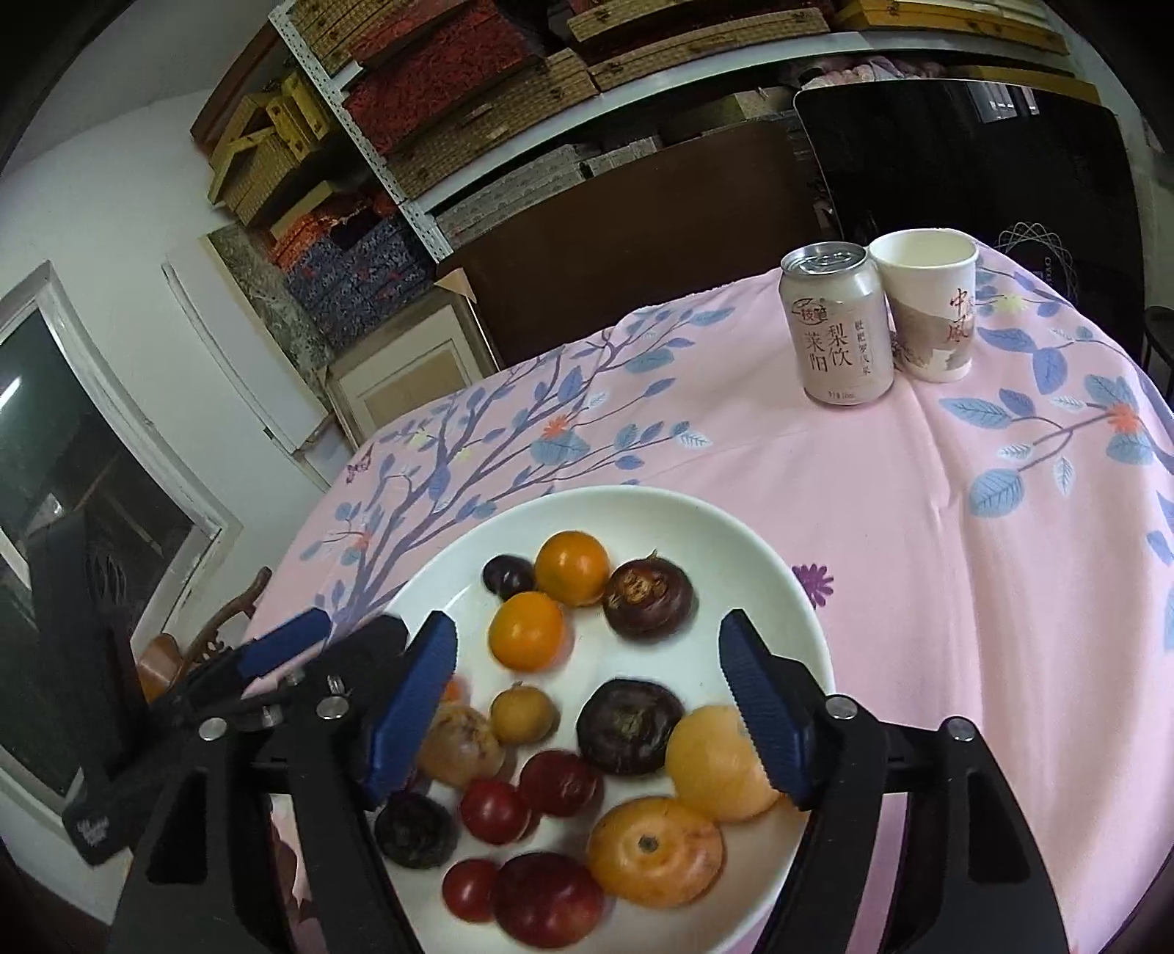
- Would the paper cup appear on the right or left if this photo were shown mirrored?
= left
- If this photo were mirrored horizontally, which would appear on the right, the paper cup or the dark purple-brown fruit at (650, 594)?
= the dark purple-brown fruit
